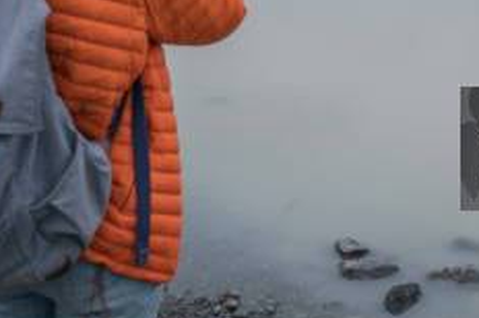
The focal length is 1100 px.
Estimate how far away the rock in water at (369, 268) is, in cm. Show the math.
Edge pixels: (339, 269), (399, 269)
Real size ≈ 12.1 cm
Apparent size = 399 − 339 = 60 px
Depth = focal length × real size ÷ apparent size = 1100 × 12.1 ÷ 60 = 221.8 cm
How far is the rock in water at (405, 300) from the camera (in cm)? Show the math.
Edge pixels: (382, 298), (421, 298)
Real size ≈ 7.3 cm
Apparent size = 421 − 382 = 39 px
Depth = focal length × real size ÷ apparent size = 1100 × 7.3 ÷ 39 = 205.9 cm
